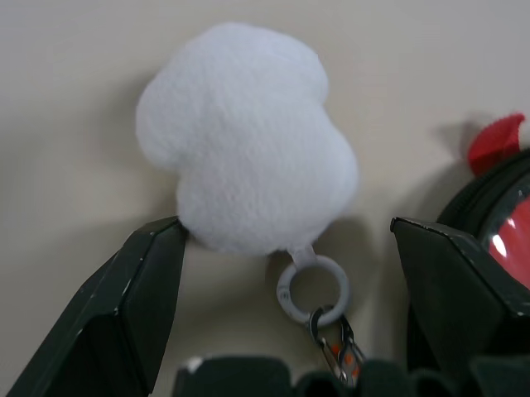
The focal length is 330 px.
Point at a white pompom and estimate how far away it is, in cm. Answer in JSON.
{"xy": [249, 136], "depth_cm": 7.8}
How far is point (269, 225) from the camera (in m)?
0.082
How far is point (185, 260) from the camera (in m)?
0.105
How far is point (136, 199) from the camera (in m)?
0.108
